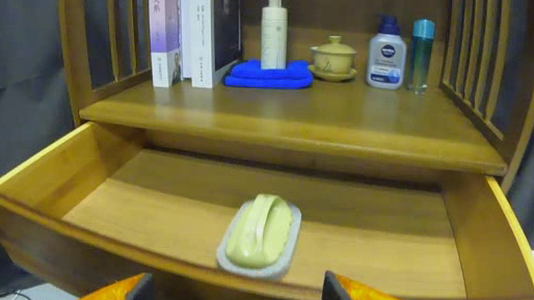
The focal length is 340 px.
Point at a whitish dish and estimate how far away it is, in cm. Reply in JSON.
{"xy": [259, 235], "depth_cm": 33.7}
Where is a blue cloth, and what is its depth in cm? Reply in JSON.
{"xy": [268, 76], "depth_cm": 51.1}
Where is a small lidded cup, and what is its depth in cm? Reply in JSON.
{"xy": [332, 58], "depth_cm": 53.1}
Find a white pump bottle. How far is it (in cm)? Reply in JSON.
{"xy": [274, 26], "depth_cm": 52.6}
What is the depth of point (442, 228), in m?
0.37
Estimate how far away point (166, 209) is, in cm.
41.8
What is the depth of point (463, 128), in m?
0.38
